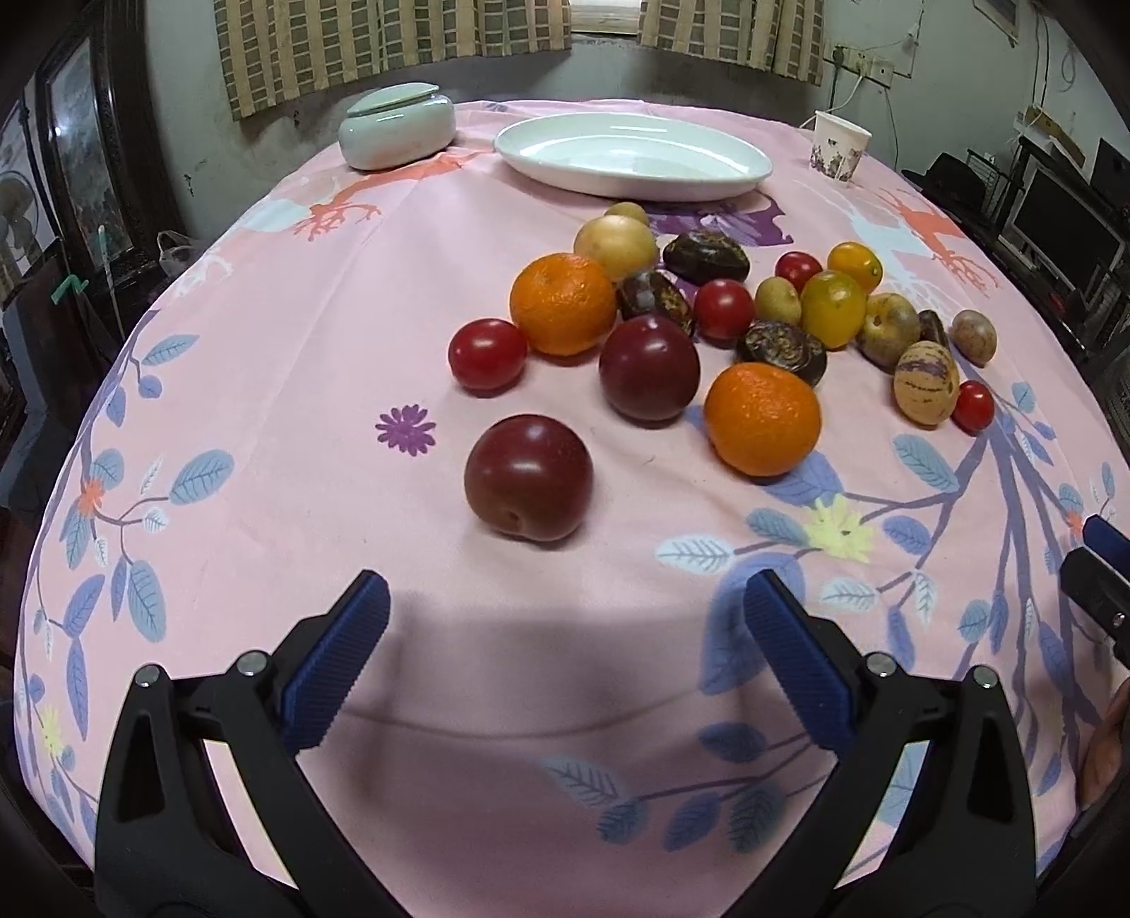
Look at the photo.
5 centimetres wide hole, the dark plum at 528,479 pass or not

Yes.

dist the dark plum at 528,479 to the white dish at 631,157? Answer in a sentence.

I get 38 centimetres.

